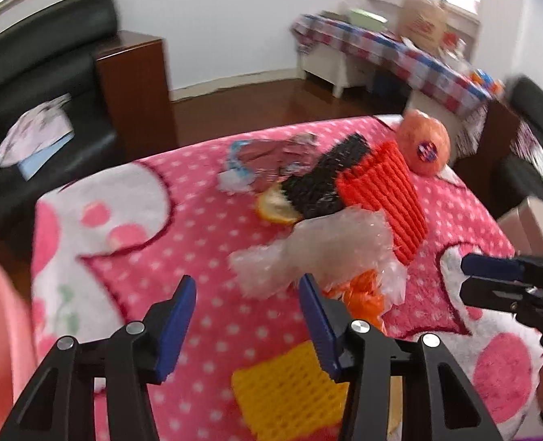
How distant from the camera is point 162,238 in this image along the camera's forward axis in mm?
188

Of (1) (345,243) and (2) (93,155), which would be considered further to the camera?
(2) (93,155)

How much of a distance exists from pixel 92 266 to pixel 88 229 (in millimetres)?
40

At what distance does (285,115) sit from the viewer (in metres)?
1.32

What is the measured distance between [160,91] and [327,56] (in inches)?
51.98

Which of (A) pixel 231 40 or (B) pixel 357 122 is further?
(A) pixel 231 40

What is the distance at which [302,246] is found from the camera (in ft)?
0.47

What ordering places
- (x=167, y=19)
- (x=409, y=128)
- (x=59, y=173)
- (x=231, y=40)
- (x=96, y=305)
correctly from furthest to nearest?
(x=231, y=40)
(x=167, y=19)
(x=59, y=173)
(x=409, y=128)
(x=96, y=305)

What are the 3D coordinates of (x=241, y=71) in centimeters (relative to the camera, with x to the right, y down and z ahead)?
(-18.0, -98.1, 143.5)

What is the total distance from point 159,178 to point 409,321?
0.839 feet

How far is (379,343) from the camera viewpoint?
0.226 feet

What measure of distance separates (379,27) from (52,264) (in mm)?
1820

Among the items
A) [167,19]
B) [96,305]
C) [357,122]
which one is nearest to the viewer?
[96,305]

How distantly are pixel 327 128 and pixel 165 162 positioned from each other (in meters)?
0.20

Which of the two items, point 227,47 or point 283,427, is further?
point 227,47

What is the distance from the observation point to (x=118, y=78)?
0.46m

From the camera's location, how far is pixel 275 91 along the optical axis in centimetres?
150.2

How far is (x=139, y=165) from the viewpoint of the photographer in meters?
0.22

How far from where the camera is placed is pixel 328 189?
0.20m

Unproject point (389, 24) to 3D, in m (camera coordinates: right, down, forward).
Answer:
(0.861, -1.339, 1.191)

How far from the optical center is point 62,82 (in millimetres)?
601

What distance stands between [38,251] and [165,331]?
0.20 metres

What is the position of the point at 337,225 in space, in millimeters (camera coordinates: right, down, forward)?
(37, 3, 137)
